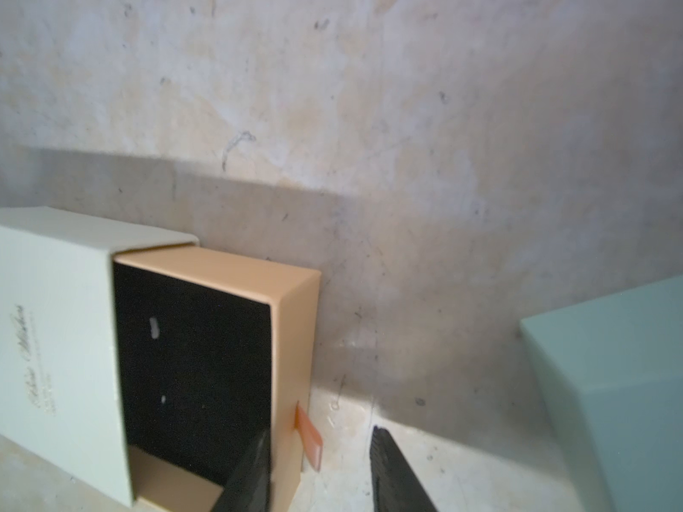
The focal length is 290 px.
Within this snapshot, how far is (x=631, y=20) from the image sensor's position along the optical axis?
7.2 centimetres

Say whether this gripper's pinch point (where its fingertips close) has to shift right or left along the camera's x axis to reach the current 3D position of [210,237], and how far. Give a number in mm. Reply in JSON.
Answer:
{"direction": "left", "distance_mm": 47}

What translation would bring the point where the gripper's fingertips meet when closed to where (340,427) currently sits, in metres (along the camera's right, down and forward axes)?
(0.004, 0.007, 0.017)

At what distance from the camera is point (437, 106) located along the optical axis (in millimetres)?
84

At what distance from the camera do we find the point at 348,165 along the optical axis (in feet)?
0.306

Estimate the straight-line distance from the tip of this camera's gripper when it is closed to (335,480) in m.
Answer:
0.038

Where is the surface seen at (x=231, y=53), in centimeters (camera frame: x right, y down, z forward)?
(-3.7, -6.2, 9.7)

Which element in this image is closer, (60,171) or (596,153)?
(596,153)

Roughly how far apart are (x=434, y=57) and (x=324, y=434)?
12.5cm

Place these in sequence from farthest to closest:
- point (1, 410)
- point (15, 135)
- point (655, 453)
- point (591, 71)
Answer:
point (15, 135) → point (1, 410) → point (591, 71) → point (655, 453)

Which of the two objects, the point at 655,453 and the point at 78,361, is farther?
the point at 78,361

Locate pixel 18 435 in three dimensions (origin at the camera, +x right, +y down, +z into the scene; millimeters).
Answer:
(-137, 71, 110)

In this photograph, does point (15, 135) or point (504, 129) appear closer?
point (504, 129)

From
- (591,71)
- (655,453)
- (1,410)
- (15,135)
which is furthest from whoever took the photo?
(15,135)

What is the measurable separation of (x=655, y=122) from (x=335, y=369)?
10.8 centimetres

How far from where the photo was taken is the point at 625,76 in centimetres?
7.4

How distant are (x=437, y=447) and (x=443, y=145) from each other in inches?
3.69

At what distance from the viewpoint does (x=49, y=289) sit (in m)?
0.088

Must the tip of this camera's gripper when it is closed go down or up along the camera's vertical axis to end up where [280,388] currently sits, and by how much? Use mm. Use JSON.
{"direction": "up", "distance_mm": 20}

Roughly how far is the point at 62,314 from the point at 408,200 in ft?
0.383

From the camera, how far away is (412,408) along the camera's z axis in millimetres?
100

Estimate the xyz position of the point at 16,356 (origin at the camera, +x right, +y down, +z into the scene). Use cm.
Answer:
(-12.3, 3.5, 9.9)

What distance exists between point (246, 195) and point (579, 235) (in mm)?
102

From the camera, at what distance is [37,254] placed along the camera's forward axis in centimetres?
8.7

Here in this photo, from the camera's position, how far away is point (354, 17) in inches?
3.39

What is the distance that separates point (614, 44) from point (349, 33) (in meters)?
0.064

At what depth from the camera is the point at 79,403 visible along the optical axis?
3.66 inches
